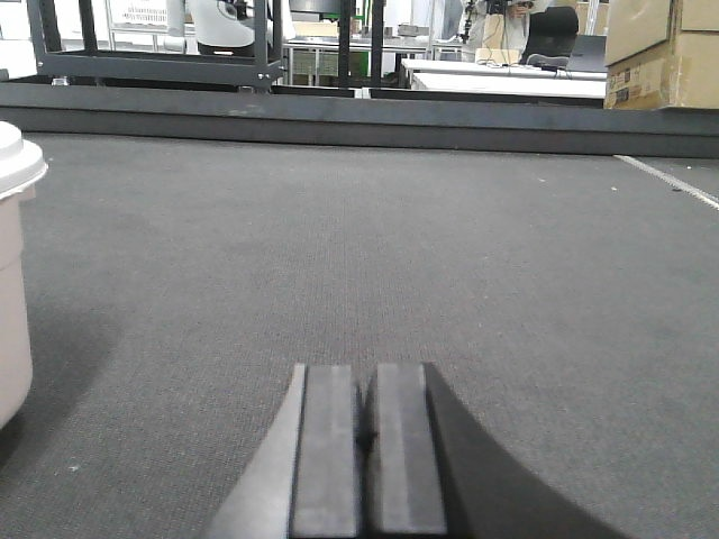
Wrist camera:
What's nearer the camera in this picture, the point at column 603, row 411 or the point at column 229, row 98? point at column 603, row 411
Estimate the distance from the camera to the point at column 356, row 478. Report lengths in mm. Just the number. 81
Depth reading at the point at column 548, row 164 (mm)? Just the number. 913
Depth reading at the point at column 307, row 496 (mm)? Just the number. 77
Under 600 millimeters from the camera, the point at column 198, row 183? No
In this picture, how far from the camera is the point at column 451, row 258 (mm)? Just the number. 540
